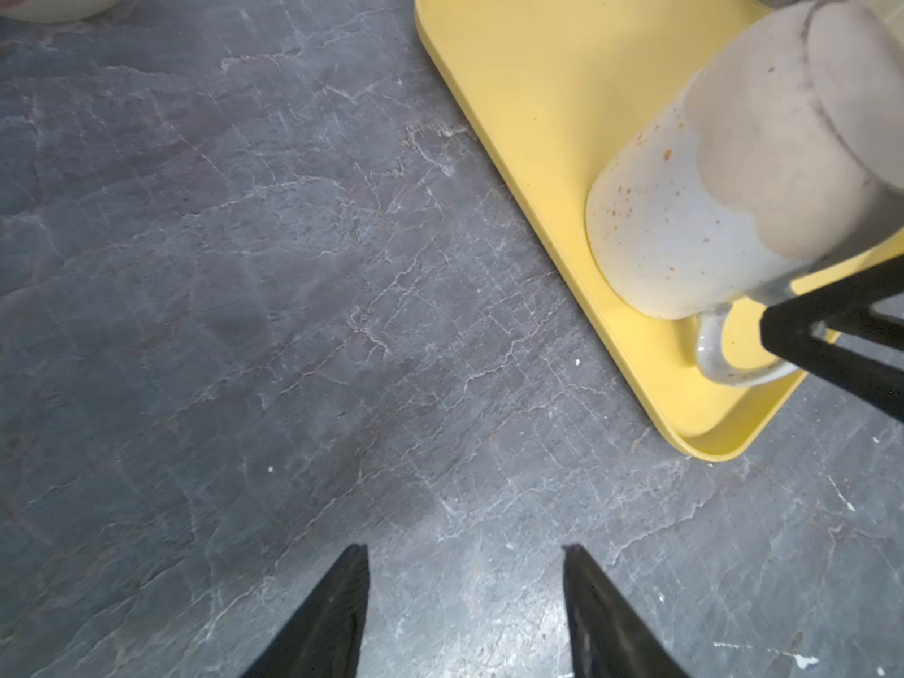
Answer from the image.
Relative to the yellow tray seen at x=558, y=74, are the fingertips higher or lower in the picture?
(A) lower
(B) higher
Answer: A
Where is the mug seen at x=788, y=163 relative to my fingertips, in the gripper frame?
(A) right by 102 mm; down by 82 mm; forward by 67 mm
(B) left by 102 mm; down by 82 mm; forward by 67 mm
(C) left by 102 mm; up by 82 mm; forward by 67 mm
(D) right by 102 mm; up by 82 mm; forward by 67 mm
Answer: D
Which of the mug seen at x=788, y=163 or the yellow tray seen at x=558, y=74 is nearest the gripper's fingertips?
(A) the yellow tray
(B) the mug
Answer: B
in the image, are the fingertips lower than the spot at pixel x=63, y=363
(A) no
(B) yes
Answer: B
